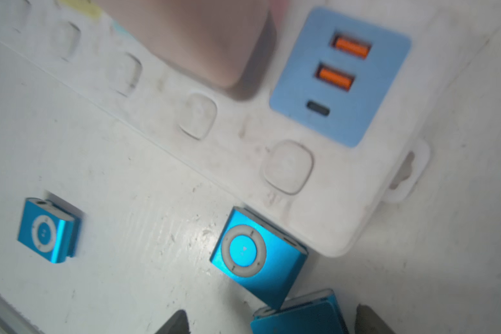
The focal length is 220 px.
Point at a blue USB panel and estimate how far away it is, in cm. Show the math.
Position in the image: (341, 75)
Edges: (292, 50), (384, 95)
Apparent size = √((384 - 292)² + (95 - 50)²) = 102 px
True size ≈ 3.4 cm
Depth = focal length × true size / apparent size = 220 × 3.4 / 102 = 7.3 cm
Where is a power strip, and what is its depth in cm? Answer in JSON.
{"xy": [328, 216], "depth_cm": 7.4}
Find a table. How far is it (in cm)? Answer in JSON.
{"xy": [101, 182], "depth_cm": 13.8}
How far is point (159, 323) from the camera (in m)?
0.12
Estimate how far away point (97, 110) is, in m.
0.14
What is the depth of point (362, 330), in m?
0.08
